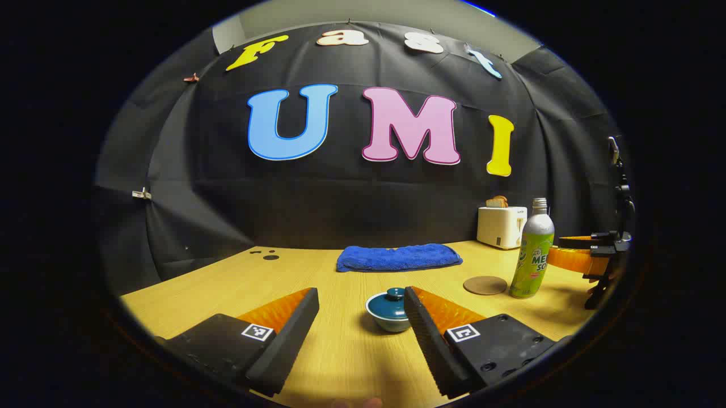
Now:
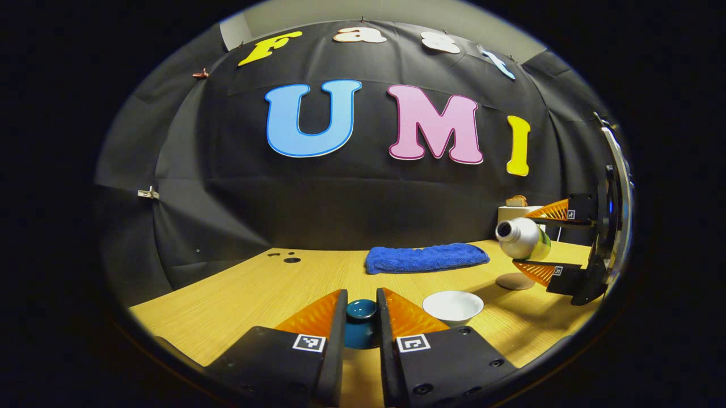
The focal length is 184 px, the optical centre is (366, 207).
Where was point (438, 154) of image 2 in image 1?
[411, 155]
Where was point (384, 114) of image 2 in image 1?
[359, 116]
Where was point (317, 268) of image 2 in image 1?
[293, 265]
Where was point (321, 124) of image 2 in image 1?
[298, 128]
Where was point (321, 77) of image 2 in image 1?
[300, 82]
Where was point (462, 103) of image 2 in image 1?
[439, 104]
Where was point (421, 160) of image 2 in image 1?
[394, 162]
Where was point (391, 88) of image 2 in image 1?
[366, 91]
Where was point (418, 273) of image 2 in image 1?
[385, 272]
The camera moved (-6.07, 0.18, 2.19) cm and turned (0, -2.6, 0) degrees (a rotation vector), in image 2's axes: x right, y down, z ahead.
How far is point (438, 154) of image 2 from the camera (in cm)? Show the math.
Match in image 1: (411, 155)
Lens distortion: too large to triangulate
Depth ≈ 59.0 cm
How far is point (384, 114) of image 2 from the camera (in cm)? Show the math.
Match in image 1: (359, 116)
Lens distortion: too large to triangulate
Depth ≈ 54.3 cm
